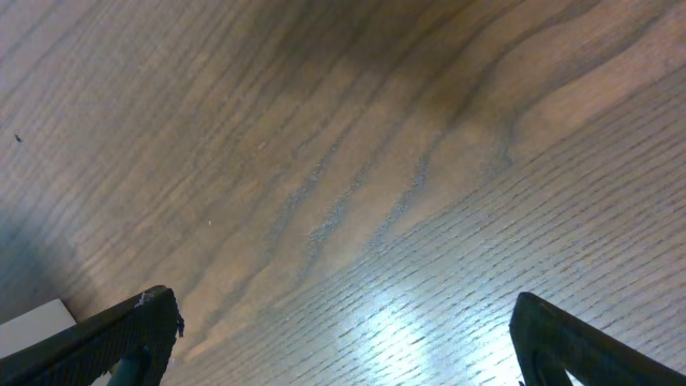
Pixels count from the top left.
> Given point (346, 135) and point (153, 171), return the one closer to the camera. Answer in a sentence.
The closer one is point (346, 135).
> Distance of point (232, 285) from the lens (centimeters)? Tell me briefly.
Approximately 20.0 cm.
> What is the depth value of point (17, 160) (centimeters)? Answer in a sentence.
I'd estimate 22.2 cm.
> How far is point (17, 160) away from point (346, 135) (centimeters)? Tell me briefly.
About 21.8 cm, straight-line.
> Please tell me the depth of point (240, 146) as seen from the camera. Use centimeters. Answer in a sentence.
The camera is 18.2 cm from point (240, 146).
